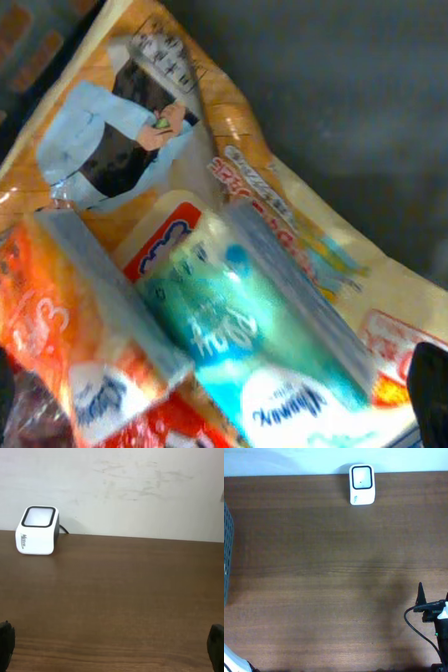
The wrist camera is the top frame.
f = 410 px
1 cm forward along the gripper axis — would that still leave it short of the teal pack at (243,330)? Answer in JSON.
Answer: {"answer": true}
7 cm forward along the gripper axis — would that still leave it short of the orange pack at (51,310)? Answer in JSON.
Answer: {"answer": false}
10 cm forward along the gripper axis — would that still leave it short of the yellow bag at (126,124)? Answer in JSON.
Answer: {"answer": false}
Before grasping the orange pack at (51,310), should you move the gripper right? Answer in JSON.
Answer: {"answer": false}
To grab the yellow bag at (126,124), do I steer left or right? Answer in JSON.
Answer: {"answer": "left"}
